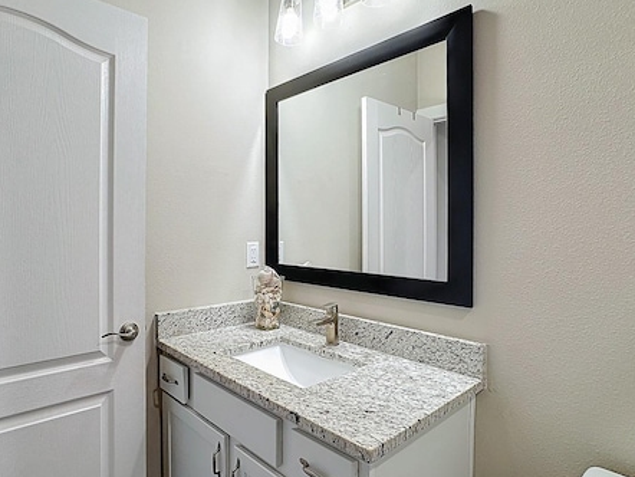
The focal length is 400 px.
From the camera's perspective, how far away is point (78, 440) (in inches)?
49.9

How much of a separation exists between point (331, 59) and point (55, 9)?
0.98 metres

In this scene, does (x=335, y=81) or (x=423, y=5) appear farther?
(x=335, y=81)

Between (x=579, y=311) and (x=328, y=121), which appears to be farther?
(x=328, y=121)

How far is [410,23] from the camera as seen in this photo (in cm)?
140

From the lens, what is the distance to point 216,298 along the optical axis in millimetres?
1759

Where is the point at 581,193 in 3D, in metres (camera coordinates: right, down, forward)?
(0.66, -0.11, 1.06)

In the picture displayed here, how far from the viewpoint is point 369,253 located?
1545mm

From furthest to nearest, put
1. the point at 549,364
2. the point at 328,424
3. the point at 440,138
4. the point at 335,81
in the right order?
the point at 335,81
the point at 440,138
the point at 549,364
the point at 328,424

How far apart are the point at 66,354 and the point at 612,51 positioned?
5.64 feet

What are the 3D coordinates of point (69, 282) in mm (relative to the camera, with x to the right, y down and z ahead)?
(-789, 139, 1234)

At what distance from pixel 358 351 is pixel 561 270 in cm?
69

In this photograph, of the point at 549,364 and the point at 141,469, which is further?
the point at 141,469

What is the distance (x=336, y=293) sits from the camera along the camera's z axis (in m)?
1.66

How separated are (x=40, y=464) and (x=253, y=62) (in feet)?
5.77

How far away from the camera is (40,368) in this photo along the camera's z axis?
119 centimetres

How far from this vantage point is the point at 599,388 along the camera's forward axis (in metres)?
1.05

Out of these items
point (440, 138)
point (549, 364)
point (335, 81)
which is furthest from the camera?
point (335, 81)

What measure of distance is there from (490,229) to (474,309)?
249mm

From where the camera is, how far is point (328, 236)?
1.70 m

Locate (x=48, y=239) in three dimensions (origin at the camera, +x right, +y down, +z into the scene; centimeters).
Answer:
(-83, 0, 119)

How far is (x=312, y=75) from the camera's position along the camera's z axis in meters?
1.70

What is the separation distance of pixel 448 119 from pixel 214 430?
1238 millimetres
